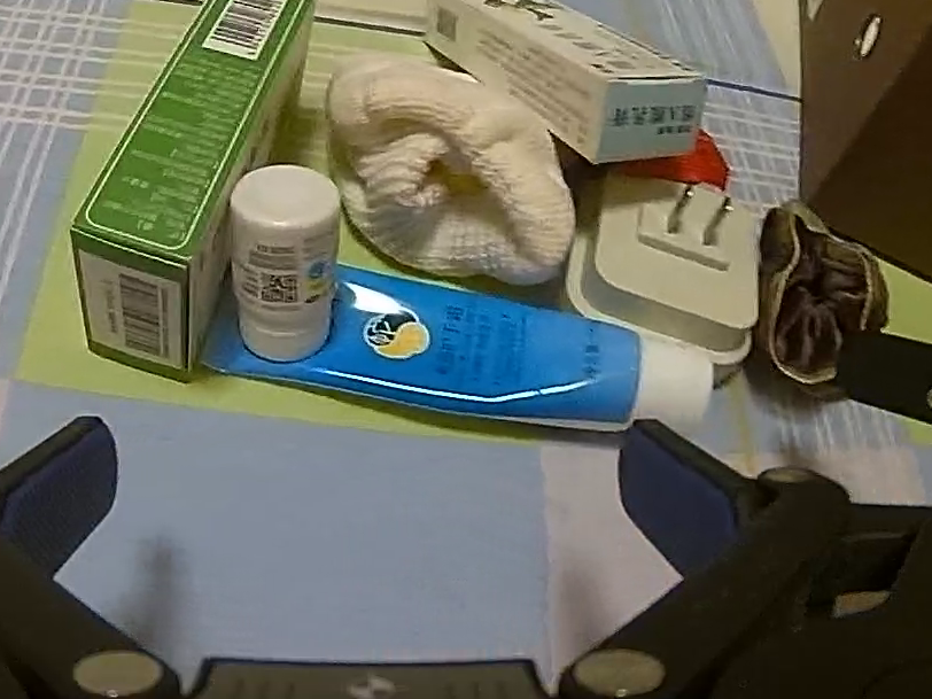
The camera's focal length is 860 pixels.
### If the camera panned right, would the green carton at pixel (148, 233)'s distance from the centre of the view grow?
yes

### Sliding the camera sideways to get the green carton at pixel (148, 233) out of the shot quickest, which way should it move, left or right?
right

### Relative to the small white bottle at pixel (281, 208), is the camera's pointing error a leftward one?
no

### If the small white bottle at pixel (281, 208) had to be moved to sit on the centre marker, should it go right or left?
right

